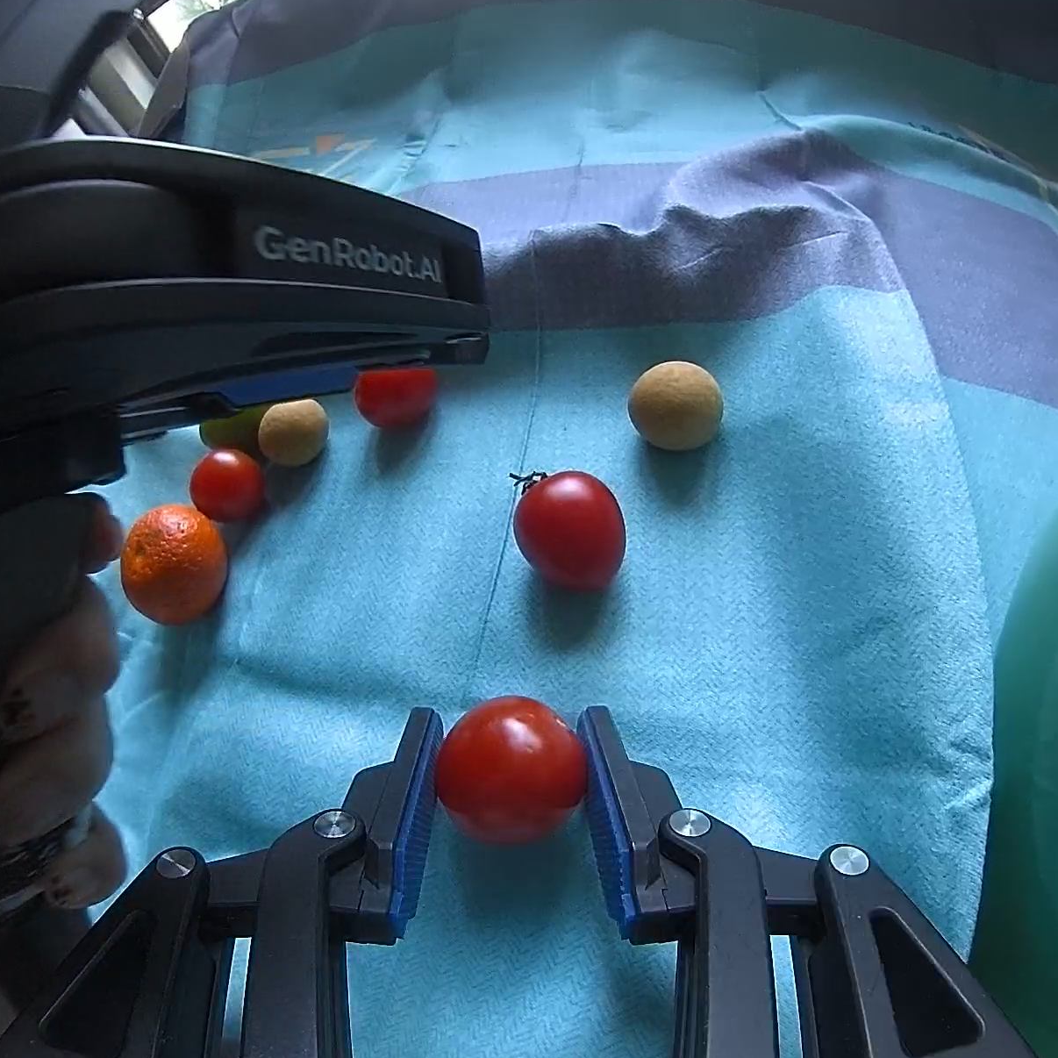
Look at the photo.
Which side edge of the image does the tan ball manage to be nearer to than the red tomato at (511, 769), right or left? Right.
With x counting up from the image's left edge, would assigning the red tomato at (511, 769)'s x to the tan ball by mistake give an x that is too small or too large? Too small.
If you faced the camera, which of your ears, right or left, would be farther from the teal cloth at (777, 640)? Right.
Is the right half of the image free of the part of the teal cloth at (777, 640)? No.
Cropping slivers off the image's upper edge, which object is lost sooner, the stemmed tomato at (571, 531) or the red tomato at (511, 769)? The stemmed tomato.
